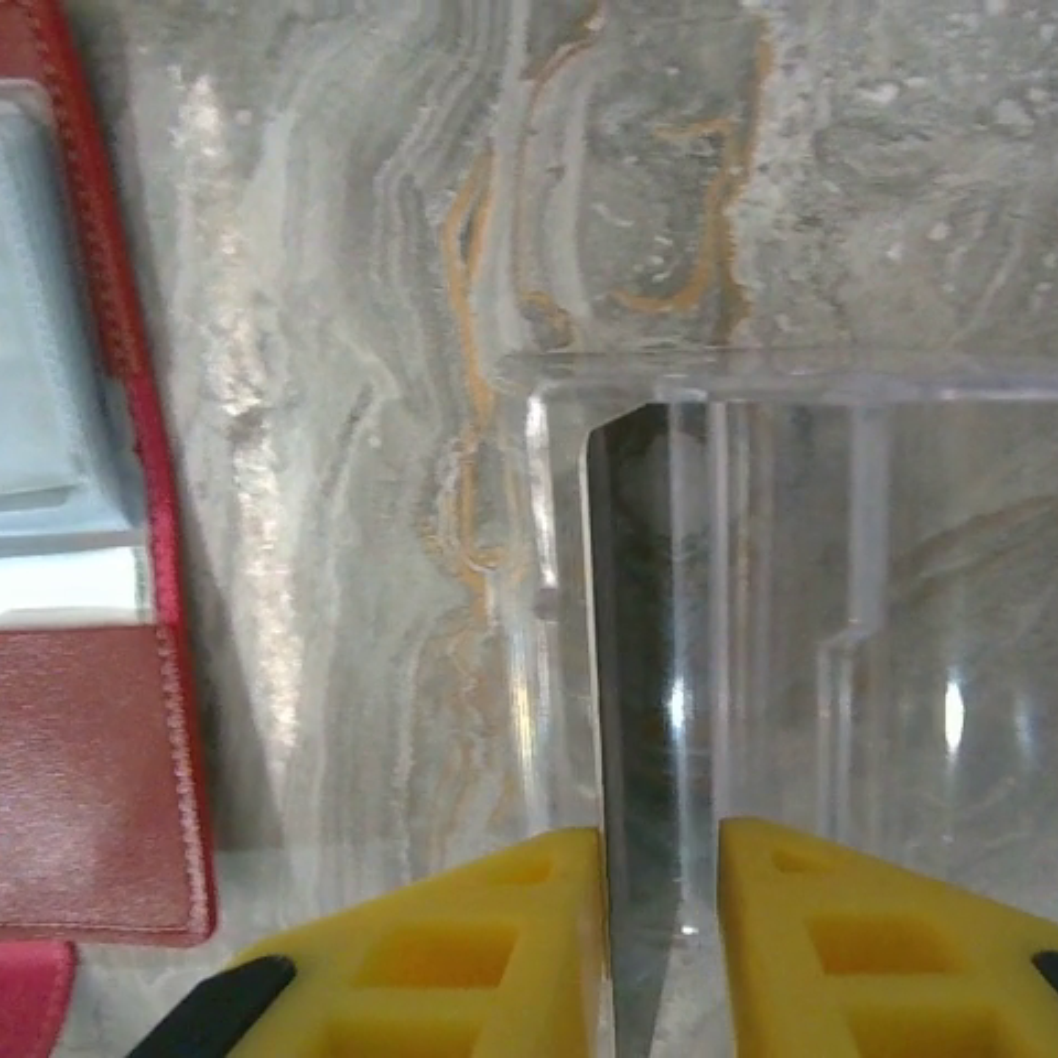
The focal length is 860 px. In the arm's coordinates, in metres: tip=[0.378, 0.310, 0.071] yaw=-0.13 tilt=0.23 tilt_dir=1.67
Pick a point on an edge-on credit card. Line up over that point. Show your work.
Edge-on credit card: pixel (635, 662)
Where the gripper would land: (671, 682)
Offset right in the picture ≈ -0.006 m
Offset up in the picture ≈ 0.004 m
Picture right, in the arm's axes = (cos(yaw), sin(yaw)) = (cos(-0.13), sin(-0.13)) = (0.992, -0.130)
Picture up, in the arm's axes = (-sin(yaw), cos(yaw)) = (0.130, 0.992)
Move = offset right * picture right + offset up * picture up = -0.006 * (0.992, -0.130) + 0.004 * (0.130, 0.992) = (-0.005, 0.005) m
Goal = tip + move = (0.378, 0.310) + (-0.005, 0.005) = (0.373, 0.315) m
Length of the move = sqrt((-0.005)^2 + 0.005^2) = 0.007 m
Lined up before the move (within 0.02 m)? 0.007 < 0.02, so yes
